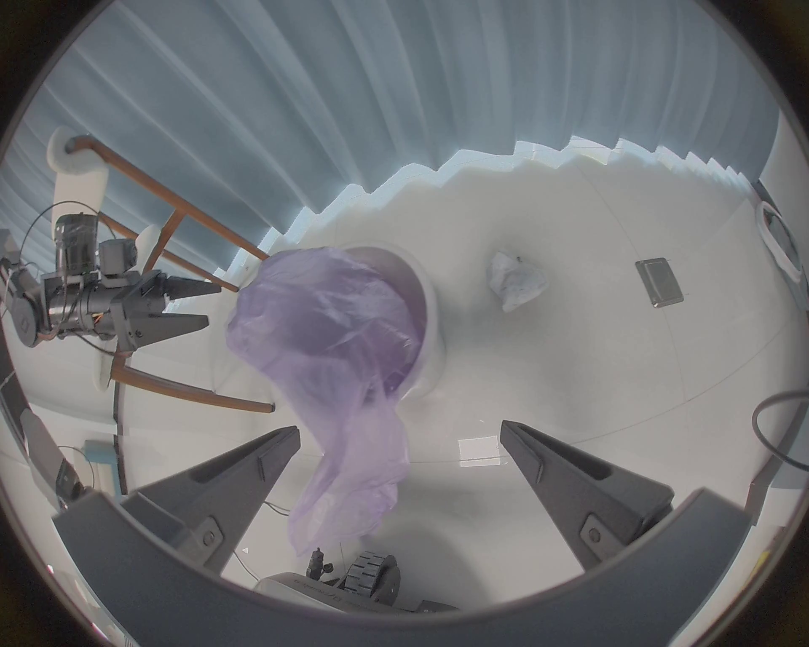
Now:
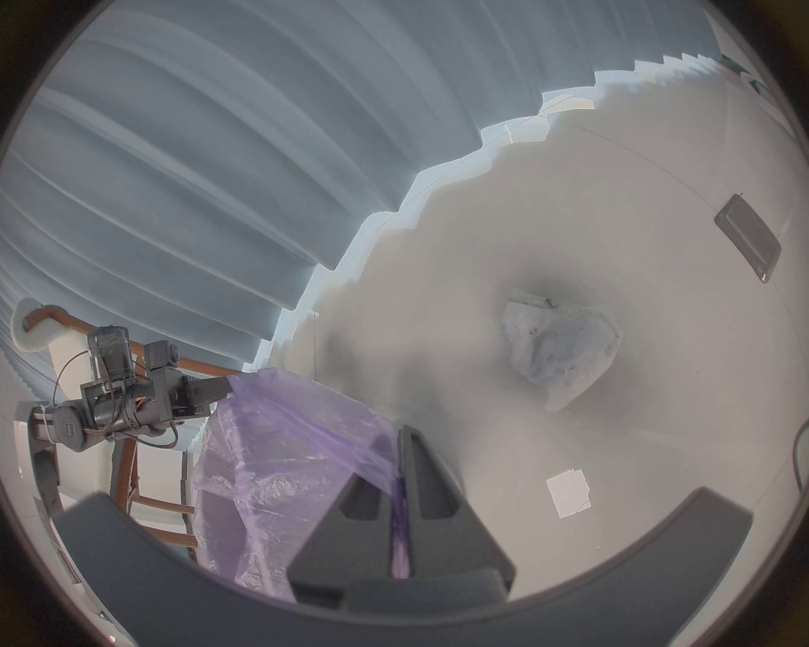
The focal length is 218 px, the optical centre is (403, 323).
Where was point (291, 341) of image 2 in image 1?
[300, 240]
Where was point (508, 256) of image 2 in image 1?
[502, 230]
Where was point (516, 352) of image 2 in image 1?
[494, 278]
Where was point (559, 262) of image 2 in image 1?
[530, 244]
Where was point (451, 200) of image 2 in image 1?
[476, 180]
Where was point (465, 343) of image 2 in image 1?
[463, 269]
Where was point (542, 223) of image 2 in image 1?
[529, 220]
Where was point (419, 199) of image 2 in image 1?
[453, 167]
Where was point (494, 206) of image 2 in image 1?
[504, 197]
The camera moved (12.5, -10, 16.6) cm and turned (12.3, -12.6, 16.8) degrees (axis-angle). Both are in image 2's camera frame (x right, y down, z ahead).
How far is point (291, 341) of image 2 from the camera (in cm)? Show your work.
In image 1: (300, 240)
Lens distortion: too large to triangulate
Depth ≈ 65.0 cm
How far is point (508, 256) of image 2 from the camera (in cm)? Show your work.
In image 1: (502, 230)
Lens distortion: too large to triangulate
Depth ≈ 29.9 cm
